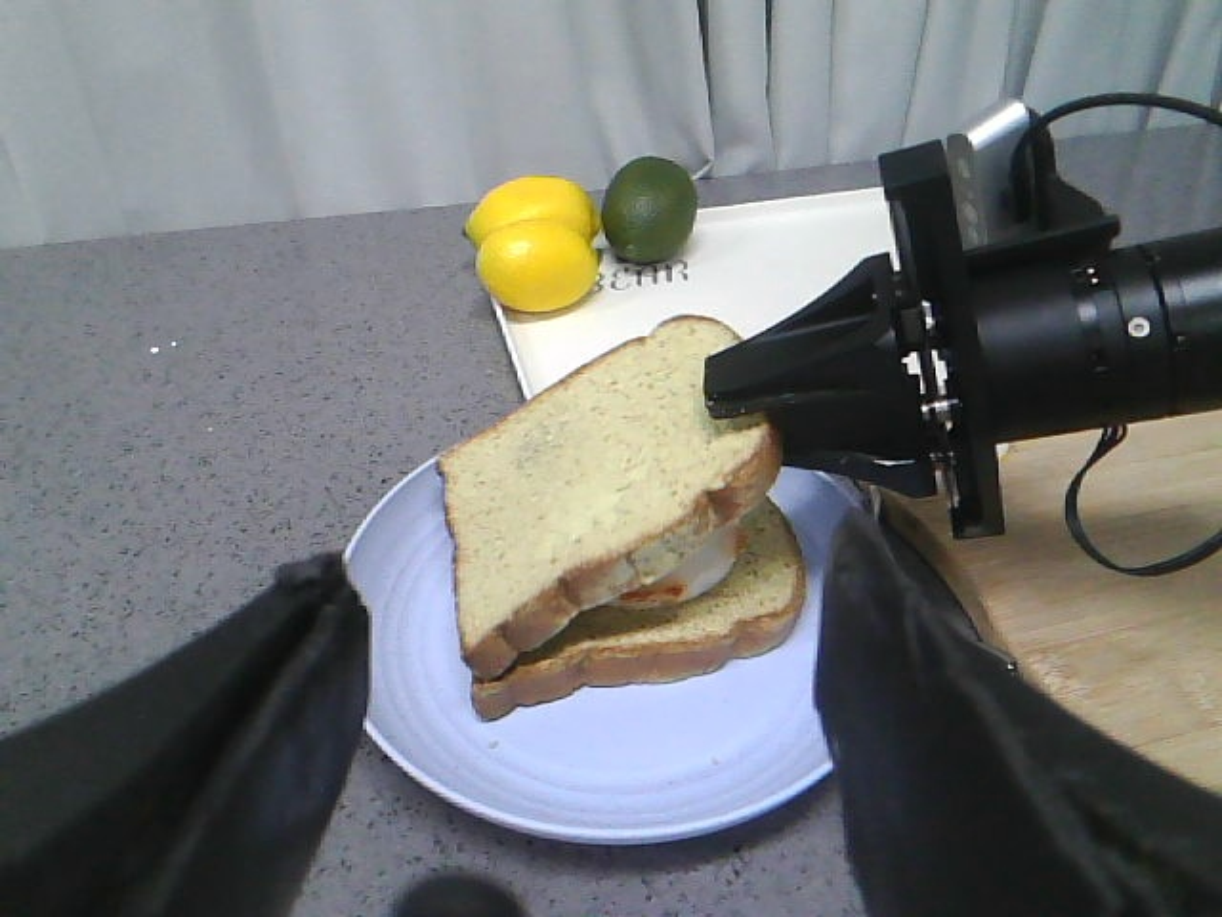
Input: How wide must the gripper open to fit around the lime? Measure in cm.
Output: ~6.4 cm
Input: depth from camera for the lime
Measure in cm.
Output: ~62.2 cm
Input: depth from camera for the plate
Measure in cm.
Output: ~34.0 cm
